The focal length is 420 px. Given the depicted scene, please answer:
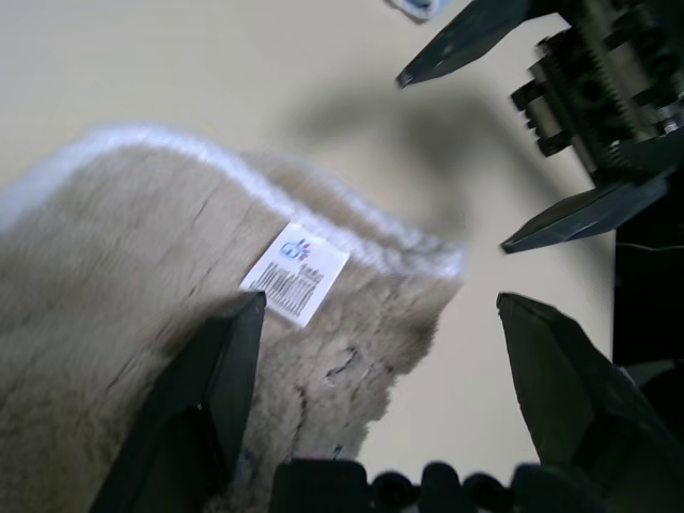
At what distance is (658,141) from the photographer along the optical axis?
0.178 m

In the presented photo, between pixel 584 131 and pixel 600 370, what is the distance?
16.2 centimetres

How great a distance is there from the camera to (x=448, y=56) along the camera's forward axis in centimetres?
15.9

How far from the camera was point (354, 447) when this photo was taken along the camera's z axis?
172 mm

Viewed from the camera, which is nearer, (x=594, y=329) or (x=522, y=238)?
(x=522, y=238)

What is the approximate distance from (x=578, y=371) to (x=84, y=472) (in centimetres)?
13.4

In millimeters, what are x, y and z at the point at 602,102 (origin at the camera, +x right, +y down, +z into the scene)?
(121, -74, 193)

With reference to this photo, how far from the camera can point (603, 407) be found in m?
0.072

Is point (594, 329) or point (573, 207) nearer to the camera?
point (573, 207)

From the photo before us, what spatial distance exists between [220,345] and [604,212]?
17.1 cm

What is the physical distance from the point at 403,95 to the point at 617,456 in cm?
27.4

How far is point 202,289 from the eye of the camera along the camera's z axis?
0.156 meters

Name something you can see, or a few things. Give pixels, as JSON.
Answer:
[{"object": "towel", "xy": [139, 247]}]

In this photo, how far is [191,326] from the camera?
0.490 feet

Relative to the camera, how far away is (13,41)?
17.8 cm

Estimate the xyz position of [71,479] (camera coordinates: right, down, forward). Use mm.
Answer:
(-79, 63, 118)

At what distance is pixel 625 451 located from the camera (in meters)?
0.071

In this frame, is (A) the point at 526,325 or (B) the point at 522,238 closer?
(A) the point at 526,325
